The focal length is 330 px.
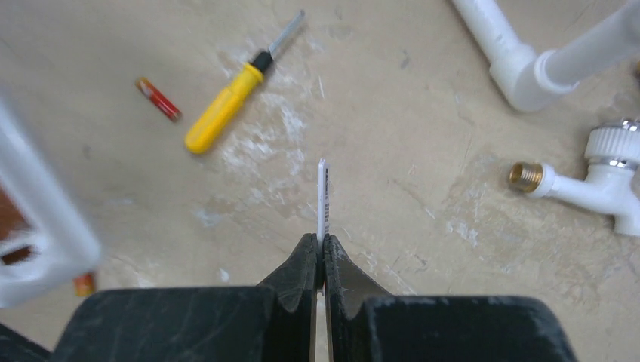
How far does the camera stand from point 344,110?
0.271 m

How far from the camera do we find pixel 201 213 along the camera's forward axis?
10.14 inches

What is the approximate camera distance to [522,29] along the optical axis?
28.5 cm

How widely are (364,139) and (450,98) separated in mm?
82

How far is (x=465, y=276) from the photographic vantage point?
256 millimetres

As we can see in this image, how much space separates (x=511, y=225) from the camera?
26.2 cm

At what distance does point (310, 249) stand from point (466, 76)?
0.233 metres

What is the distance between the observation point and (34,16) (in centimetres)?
27.6

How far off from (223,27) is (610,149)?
32.1 centimetres

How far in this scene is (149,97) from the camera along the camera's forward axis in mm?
261

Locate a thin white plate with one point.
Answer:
(323, 192)

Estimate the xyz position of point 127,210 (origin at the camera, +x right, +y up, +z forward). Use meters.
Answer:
(-0.157, -0.020, 0.256)

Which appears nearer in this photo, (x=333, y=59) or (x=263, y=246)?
(x=263, y=246)

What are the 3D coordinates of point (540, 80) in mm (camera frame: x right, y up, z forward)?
(150, 74, 228)

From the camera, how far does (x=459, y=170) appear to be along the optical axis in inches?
10.51

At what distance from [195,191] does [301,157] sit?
0.088 meters

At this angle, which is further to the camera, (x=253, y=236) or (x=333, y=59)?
(x=333, y=59)
